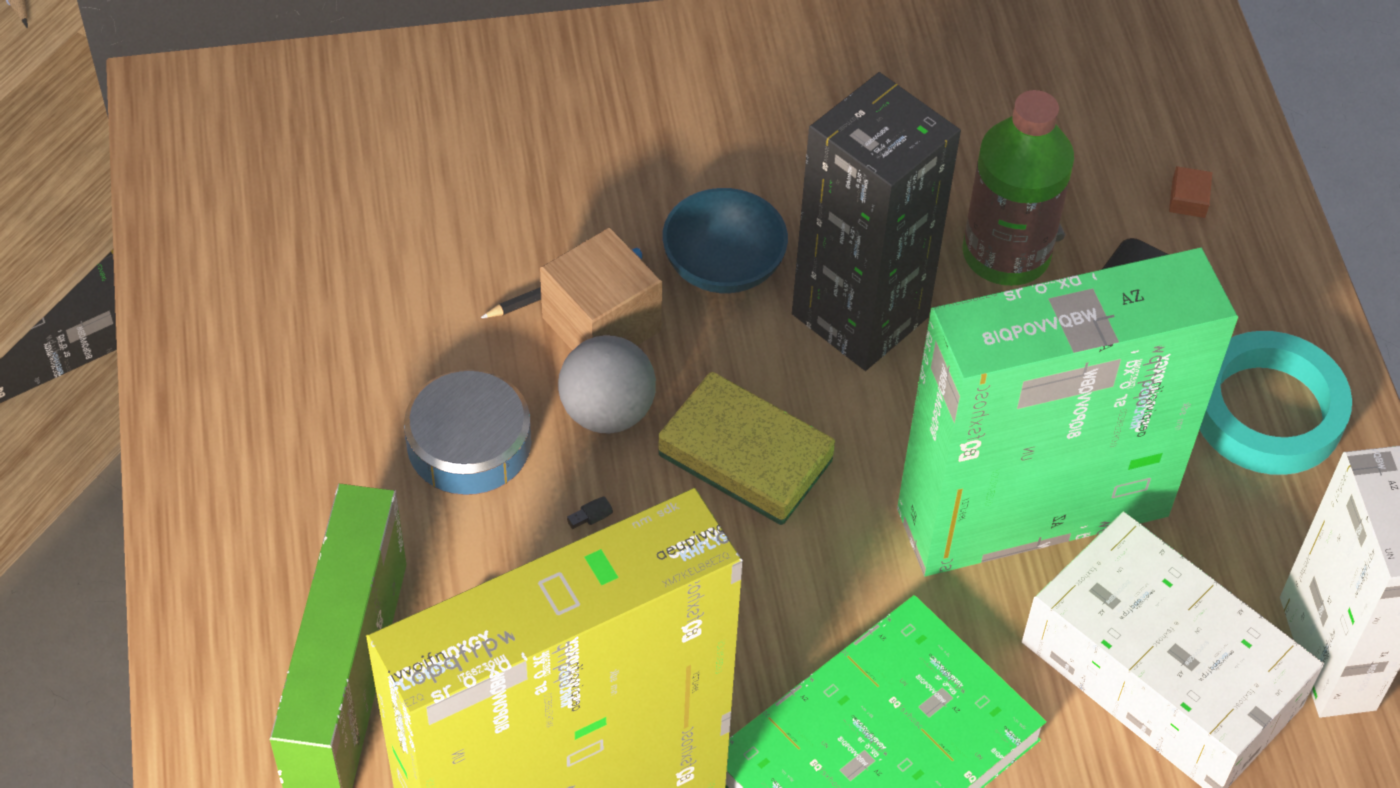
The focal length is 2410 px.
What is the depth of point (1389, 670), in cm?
150.8
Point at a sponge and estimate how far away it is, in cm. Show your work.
Pixel: (746, 447)
Endpoints: (680, 409), (813, 485)
Span in the image = √((813 - 680)² + (485 - 409)²) = 153 px
Physical span ≈ 10.6 cm
Depth = focal length × physical span / span in the image = 2410 × 10.6 / 153 = 167.0 cm
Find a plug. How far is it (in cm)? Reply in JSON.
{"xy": [590, 513], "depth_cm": 161.2}
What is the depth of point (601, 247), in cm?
168.0
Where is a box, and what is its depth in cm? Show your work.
Pixel: (872, 219)
Endpoints: (801, 209), (942, 233)
Span in the image = √((942 - 801)² + (233 - 209)²) = 143 px
Physical span ≈ 9.8 cm
Depth = focal length × physical span / span in the image = 2410 × 9.8 / 143 = 165.2 cm
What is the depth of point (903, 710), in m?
1.517
